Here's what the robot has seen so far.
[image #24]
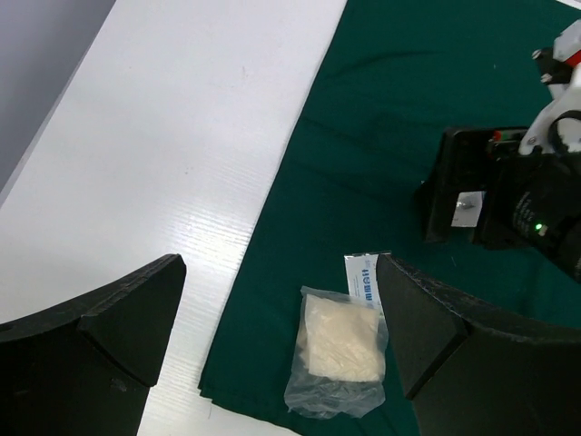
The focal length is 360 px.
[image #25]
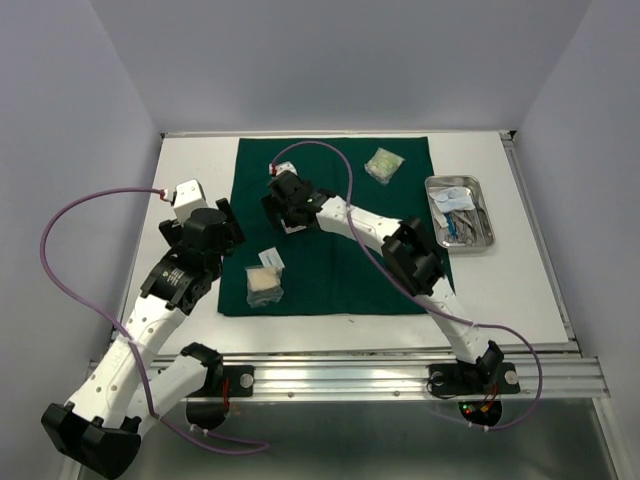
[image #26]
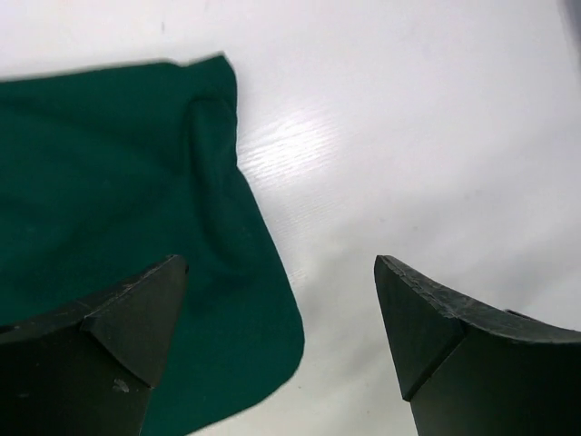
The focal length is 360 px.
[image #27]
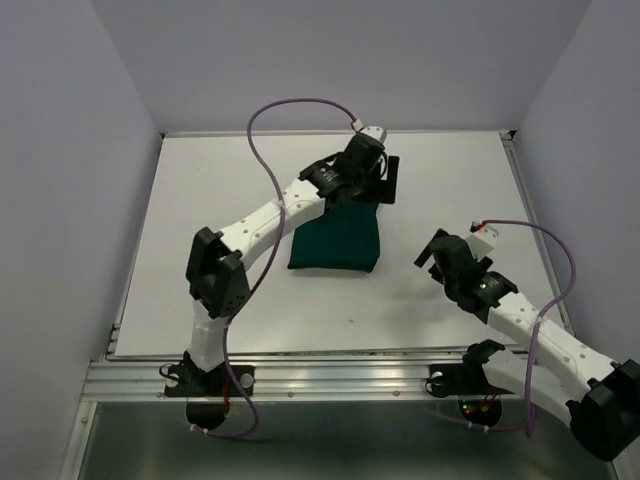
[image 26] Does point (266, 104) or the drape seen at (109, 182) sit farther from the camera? Point (266, 104)
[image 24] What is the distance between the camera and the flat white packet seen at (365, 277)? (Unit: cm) ~35.2 cm
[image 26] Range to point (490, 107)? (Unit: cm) ~38.1 cm
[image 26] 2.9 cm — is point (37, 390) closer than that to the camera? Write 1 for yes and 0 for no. 0
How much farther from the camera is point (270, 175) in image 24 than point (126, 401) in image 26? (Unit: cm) 26.6 cm
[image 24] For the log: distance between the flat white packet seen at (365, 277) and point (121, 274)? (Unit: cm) ~23.3 cm
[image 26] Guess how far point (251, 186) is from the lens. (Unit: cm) ~32.1 cm
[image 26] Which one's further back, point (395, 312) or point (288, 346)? Point (288, 346)
